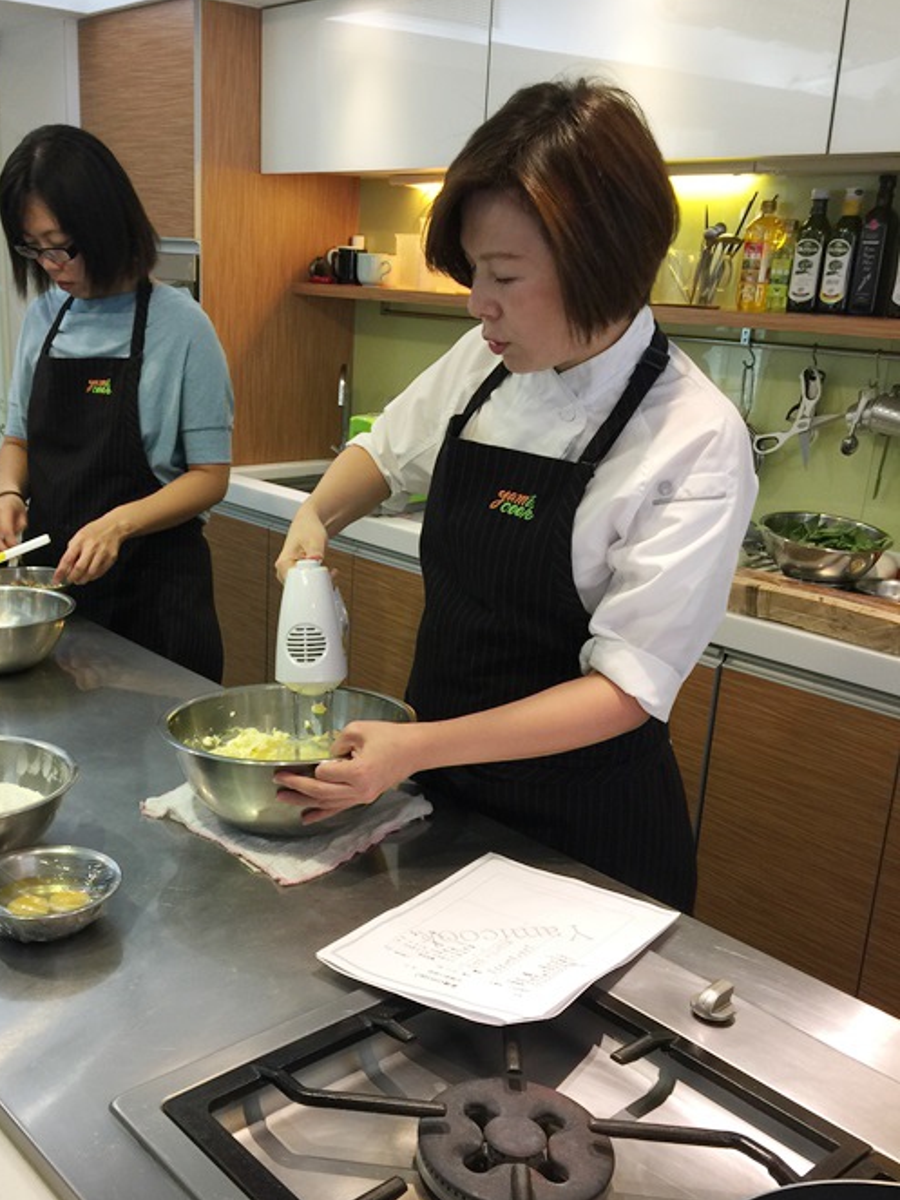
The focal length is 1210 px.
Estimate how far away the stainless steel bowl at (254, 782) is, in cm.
140.5
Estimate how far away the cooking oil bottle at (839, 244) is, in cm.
254.7
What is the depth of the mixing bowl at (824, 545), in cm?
241.8
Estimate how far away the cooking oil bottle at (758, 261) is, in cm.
259.8
